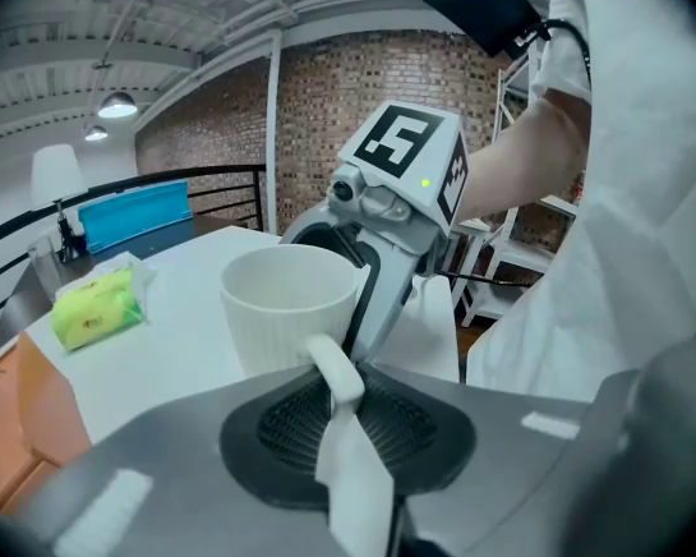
In this picture, how far from the camera is the spot at pixel (404,208) in cm?
Depth: 12 cm.

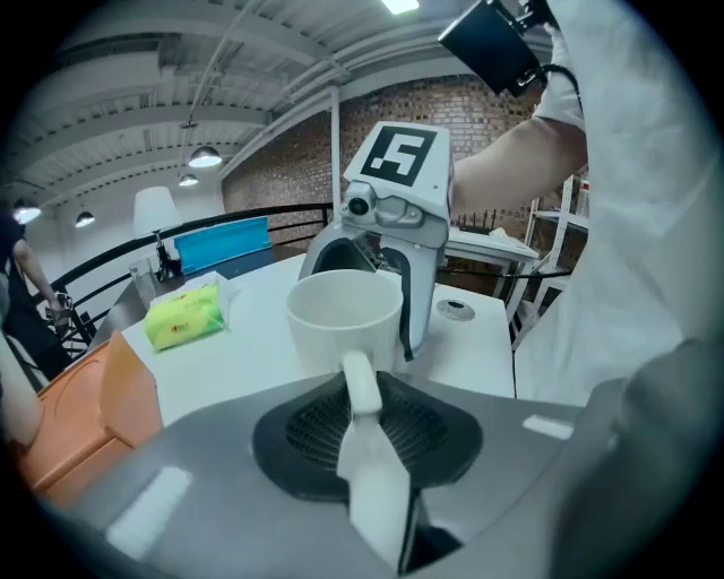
In this picture, how far from the camera is the spot at pixel (375,417) in cm?
Depth: 9 cm.

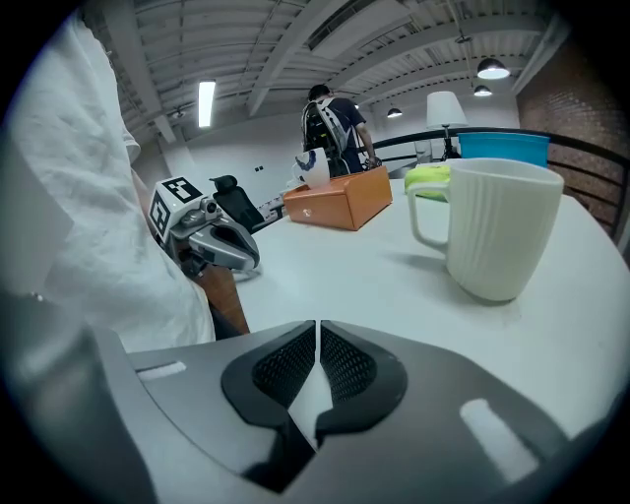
In this picture, how far from the camera is the spot at pixel (320,209) in cm?
Depth: 30 cm.

